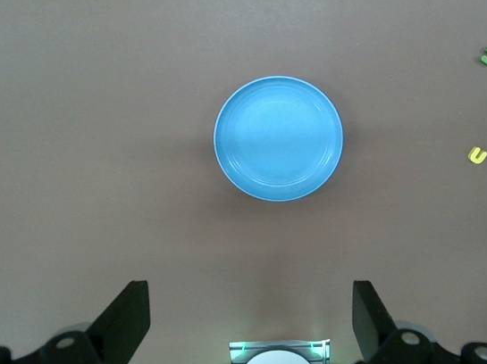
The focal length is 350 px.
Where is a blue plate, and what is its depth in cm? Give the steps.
Location: (277, 135)
Endpoints: (233, 183), (323, 93)
Span in the image = sqrt((323 - 233)^2 + (183 - 93)^2) = 127 px
Real span ≈ 19.6 cm
Distance = focal length * real span / span in the image = 350 * 19.6 / 127 = 54.0 cm
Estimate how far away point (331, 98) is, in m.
0.536
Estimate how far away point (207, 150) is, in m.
0.557
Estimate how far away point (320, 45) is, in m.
0.515
